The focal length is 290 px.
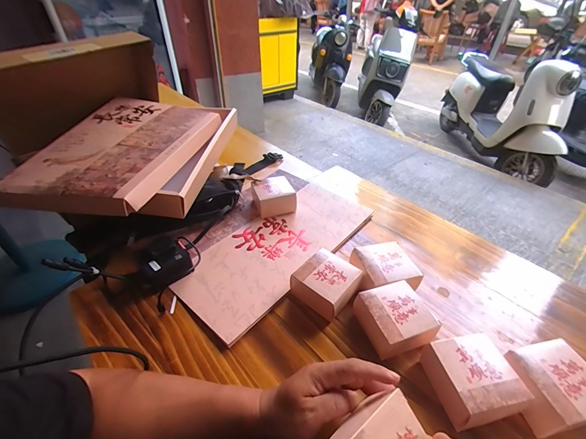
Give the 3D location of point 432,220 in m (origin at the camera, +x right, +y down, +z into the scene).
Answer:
(0.329, 0.002, 0.686)

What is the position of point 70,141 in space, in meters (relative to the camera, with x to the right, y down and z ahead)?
(-0.498, -0.175, 0.654)

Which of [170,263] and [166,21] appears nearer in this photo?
[170,263]

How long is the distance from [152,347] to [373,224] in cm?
49.5

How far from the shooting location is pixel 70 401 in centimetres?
28.8

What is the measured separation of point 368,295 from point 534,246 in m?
1.91

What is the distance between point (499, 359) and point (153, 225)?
63.9cm

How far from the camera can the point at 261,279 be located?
52.7 centimetres

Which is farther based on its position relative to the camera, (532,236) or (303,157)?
(303,157)

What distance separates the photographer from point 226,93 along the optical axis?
2686mm

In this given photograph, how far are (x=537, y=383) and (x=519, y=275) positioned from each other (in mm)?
262

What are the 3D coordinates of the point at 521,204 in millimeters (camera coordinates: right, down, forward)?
(1676, -113, 2137)

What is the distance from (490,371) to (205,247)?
503 mm

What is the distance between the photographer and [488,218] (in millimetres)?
1986

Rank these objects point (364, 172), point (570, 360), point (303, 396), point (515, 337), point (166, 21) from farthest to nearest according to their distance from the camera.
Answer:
1. point (364, 172)
2. point (166, 21)
3. point (515, 337)
4. point (570, 360)
5. point (303, 396)

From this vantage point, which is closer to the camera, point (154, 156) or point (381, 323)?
point (381, 323)

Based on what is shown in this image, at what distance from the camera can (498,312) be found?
1.600 ft

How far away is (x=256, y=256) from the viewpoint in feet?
1.90

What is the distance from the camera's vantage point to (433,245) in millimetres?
621

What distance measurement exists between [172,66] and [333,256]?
1.95 metres

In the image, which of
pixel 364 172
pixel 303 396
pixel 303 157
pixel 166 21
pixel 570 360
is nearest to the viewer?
pixel 303 396

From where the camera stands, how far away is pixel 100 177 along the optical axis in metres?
0.53

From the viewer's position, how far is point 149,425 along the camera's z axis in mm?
307
